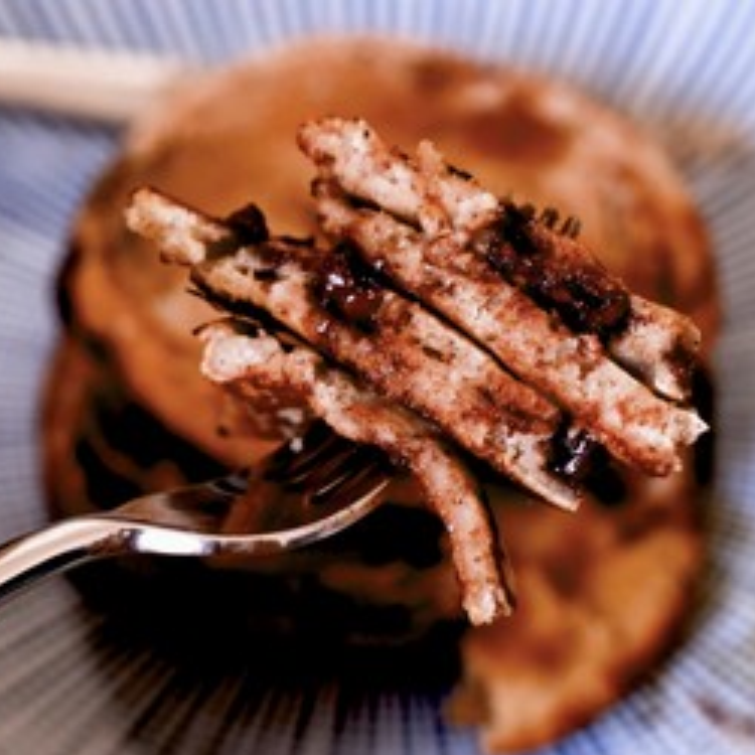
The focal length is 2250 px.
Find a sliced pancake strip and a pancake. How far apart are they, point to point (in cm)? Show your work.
Sliced pancake strip: at (369, 339), depth ≈ 28.1 cm
Pancake: at (197, 424), depth ≈ 33.8 cm
Difference across the image ≈ 2.7 cm
Depth difference = 33.8 − 28.1 = 5.7 cm
Straight-line distance = √(difference across the image² + depth difference²) = √(2.7² + 5.7²) = 6.3 cm
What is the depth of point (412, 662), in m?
0.337
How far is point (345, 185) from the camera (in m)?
0.288
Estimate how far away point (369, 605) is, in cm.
32.9
